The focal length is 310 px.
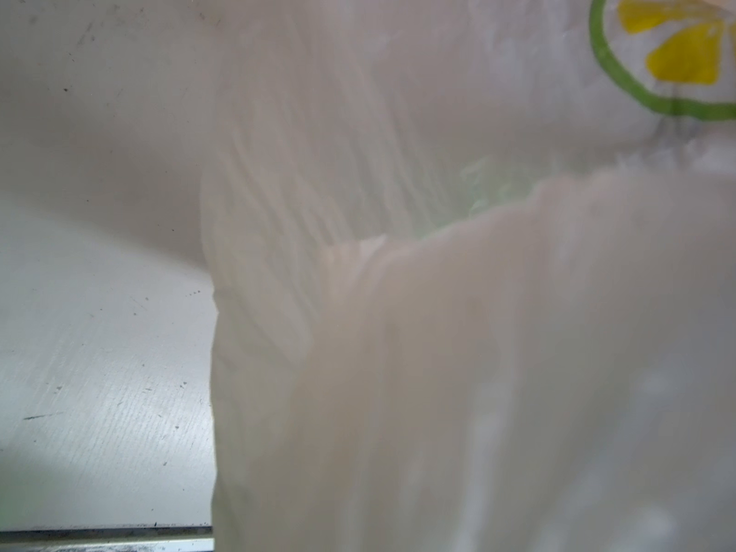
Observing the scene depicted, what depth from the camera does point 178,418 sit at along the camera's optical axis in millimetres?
213

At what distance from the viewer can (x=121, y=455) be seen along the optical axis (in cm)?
19.3

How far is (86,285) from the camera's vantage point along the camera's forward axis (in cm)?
17.8

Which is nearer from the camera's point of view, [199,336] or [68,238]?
[68,238]

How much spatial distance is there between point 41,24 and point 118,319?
0.16 m

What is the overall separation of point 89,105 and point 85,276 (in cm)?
9.7

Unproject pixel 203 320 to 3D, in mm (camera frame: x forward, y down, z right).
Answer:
(221, 31, -123)

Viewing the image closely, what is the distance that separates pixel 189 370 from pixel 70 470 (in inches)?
3.22

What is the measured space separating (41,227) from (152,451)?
0.15m

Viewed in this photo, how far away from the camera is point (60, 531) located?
0.575ft

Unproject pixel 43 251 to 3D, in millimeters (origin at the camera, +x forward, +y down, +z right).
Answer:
(165, -13, -188)

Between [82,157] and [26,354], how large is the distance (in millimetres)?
113

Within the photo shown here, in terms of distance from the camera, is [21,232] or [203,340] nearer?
[21,232]

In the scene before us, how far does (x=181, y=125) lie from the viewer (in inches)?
8.11

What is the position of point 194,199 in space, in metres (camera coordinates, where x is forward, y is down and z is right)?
(0.213, -0.051, -0.125)

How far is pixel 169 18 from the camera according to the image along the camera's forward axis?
19.9 centimetres

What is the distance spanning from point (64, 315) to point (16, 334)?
0.072 ft

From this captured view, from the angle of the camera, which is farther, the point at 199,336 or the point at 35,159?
the point at 199,336

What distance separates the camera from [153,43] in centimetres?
19.4

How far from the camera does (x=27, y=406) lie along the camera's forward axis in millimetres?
164

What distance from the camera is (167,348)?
0.679 feet
